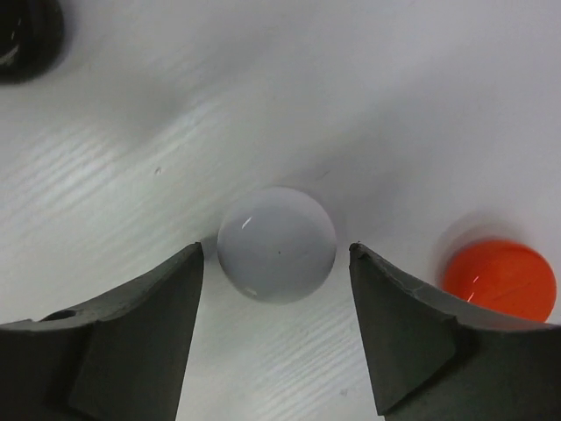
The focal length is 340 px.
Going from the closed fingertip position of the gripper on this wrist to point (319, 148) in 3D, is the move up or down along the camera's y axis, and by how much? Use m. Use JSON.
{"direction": "up", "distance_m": 0.044}

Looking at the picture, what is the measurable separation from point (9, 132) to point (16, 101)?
13mm

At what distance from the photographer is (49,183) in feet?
0.467

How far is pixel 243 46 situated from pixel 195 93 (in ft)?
0.090

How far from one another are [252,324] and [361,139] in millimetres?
98

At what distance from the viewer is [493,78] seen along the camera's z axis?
5.80 inches

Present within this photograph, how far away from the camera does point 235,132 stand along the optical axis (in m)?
0.144

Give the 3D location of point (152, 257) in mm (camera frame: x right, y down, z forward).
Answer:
(-57, 20, 151)

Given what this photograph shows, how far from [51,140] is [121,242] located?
50 millimetres

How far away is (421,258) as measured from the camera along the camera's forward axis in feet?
0.527

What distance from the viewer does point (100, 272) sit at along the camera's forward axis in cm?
15.1

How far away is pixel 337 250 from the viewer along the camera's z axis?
6.18 inches

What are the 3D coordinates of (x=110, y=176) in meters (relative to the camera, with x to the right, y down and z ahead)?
(-0.072, -0.015, 0.144)

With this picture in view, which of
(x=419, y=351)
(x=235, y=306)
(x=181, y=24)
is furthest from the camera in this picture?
(x=235, y=306)

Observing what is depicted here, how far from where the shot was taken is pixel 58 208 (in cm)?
14.4

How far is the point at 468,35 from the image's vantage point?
0.143m

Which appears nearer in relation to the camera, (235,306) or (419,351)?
(419,351)

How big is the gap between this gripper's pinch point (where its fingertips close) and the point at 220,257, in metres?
0.025

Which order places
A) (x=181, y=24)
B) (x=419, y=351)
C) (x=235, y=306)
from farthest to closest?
(x=235, y=306)
(x=181, y=24)
(x=419, y=351)

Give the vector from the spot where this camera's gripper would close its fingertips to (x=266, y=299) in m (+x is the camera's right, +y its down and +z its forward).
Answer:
(-0.004, 0.023, 0.005)

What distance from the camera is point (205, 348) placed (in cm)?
16.2

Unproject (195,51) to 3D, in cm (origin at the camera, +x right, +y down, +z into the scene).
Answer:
(-3.4, -6.4, 13.7)

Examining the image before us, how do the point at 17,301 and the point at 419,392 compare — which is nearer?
the point at 419,392

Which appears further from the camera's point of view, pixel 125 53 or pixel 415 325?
pixel 125 53

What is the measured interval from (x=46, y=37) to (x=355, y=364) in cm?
18.9

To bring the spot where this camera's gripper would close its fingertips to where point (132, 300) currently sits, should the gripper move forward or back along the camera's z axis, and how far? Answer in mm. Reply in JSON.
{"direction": "back", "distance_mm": 65}

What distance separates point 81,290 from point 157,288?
0.082 meters
